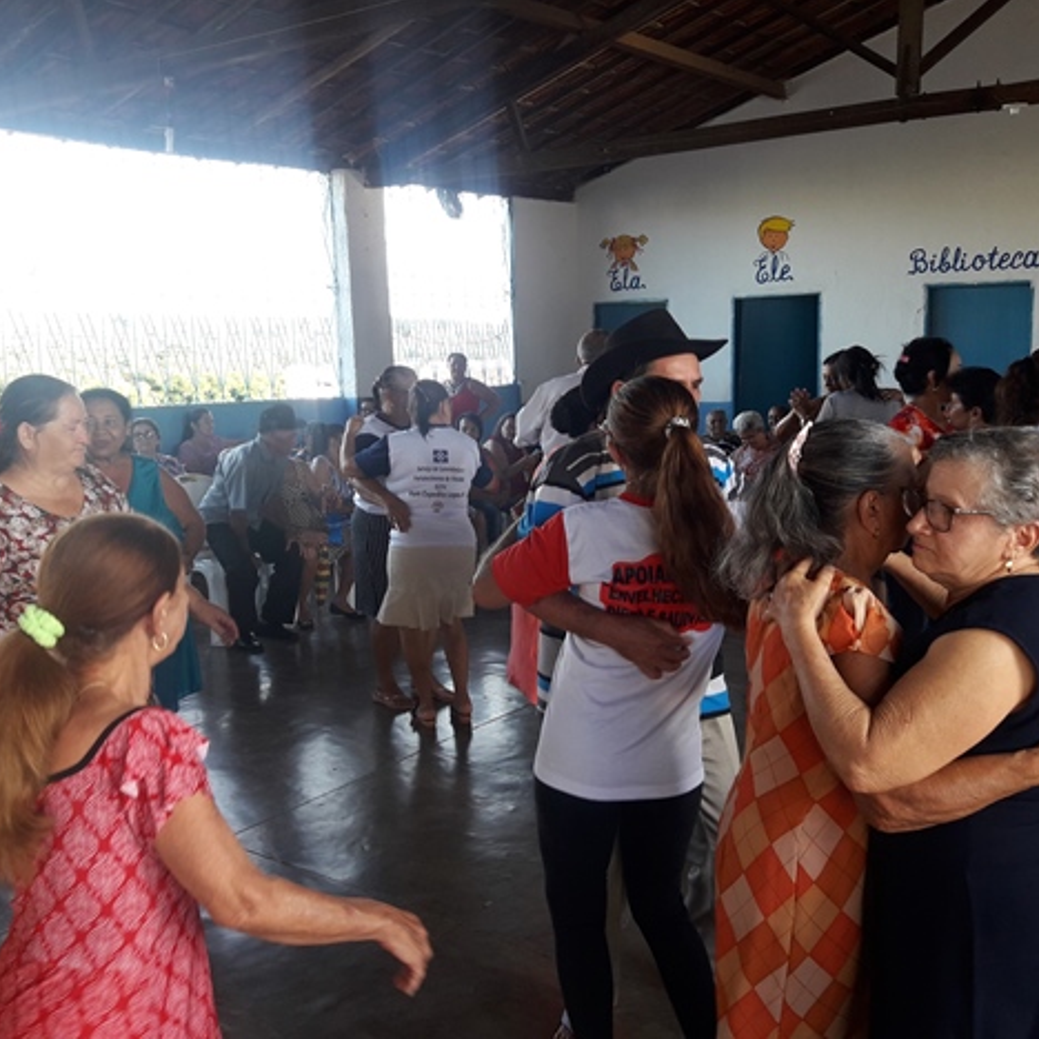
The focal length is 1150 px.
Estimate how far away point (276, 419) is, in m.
6.33
